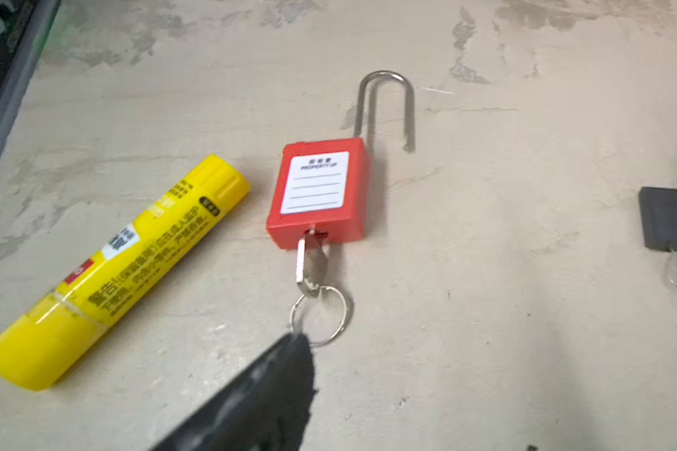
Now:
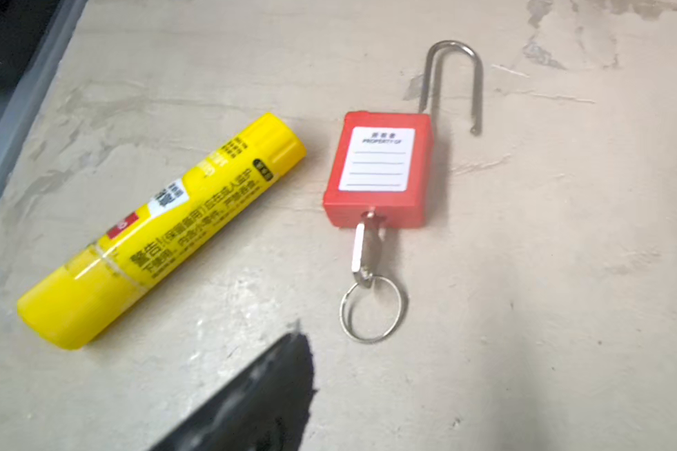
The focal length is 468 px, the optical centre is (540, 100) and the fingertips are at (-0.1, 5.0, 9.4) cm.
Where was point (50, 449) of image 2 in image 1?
out of view
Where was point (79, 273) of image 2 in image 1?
[40, 318]
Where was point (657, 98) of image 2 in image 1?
[573, 98]
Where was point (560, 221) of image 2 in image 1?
[489, 215]
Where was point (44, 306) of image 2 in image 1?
[8, 352]
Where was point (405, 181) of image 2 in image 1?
[342, 197]
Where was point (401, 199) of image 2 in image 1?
[340, 214]
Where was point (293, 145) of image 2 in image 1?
[237, 181]
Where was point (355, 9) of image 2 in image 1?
[291, 54]
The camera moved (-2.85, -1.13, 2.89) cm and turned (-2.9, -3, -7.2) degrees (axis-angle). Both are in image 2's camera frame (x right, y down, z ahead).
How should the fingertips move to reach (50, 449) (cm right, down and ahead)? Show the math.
Match in image 1: out of view, so can't triangulate
Depth by eye: about 15.2 cm
Right of the camera: about -16.0 cm
Down from the camera: about 10.7 cm
Offset = (right, down, depth) - fingertips = (-16.0, 10.7, 15.2) - (-0.1, 5.0, 9.4) = (-15.9, 5.7, 5.8) cm
Would the fingertips close on that exact spot? no
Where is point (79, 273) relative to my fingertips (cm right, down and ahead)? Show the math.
Match in image 1: (40, 318)
Lens distortion: small, but non-square pixels can throw off triangulation
Depth by eye: about 15.9 cm
Right of the camera: about -15.7 cm
Down from the camera: about 5.5 cm
Offset = (right, down, depth) - fingertips = (-15.7, 5.5, 15.9) - (-0.1, 5.0, 9.4) = (-15.6, 0.5, 6.5) cm
Would the fingertips close on that exact spot? no
